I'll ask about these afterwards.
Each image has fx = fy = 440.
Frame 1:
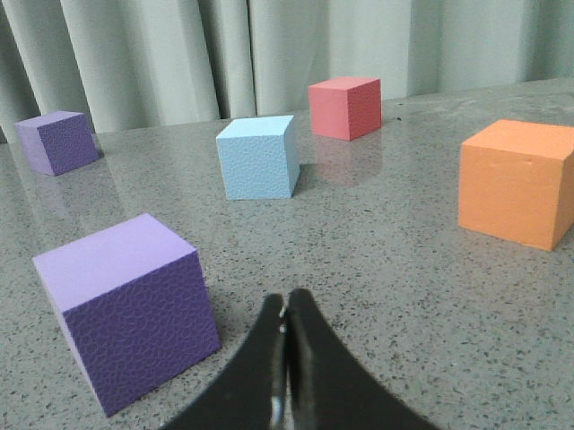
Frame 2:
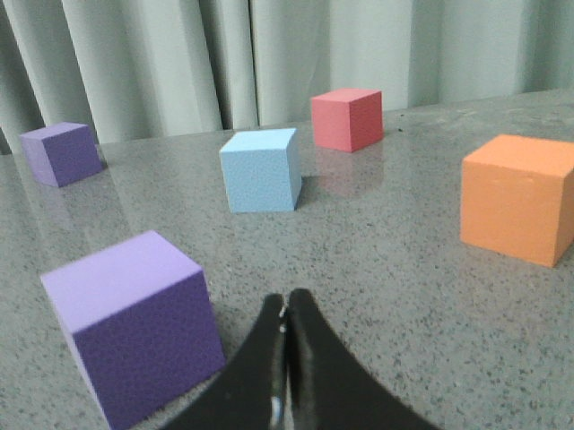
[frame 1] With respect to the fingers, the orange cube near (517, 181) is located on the right.
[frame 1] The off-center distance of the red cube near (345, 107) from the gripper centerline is 6.3 centimeters right.
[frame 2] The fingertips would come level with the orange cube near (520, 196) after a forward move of 15.9 centimeters.
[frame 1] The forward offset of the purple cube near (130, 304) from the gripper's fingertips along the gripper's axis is 6.7 centimeters.
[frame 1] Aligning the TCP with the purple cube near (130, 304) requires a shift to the left.
